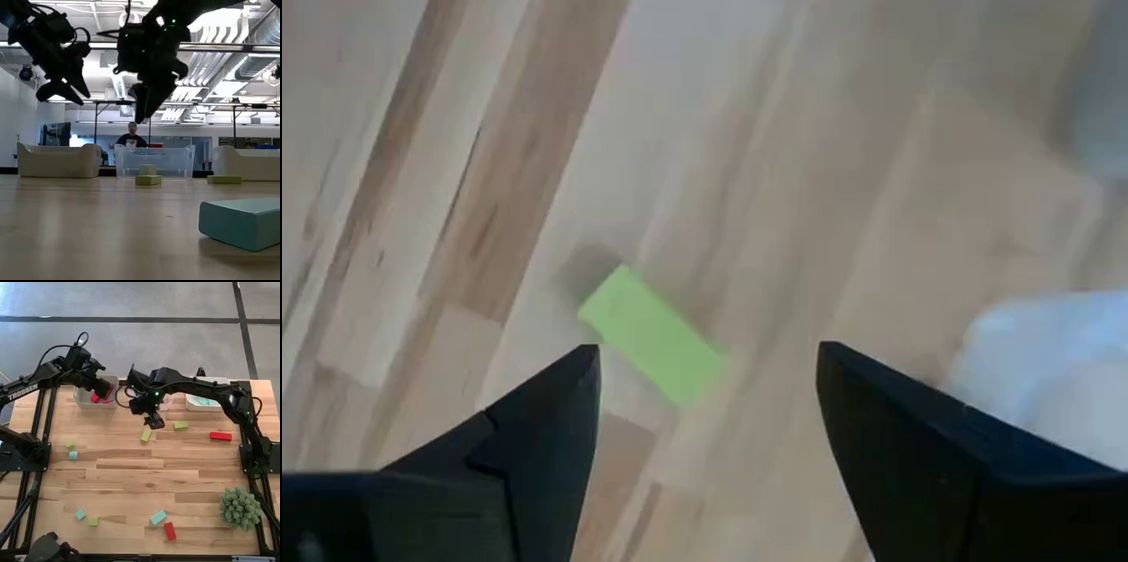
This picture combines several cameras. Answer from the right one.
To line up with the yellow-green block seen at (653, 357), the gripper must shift left.
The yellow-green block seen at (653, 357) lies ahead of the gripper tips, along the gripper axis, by 0.099 metres.
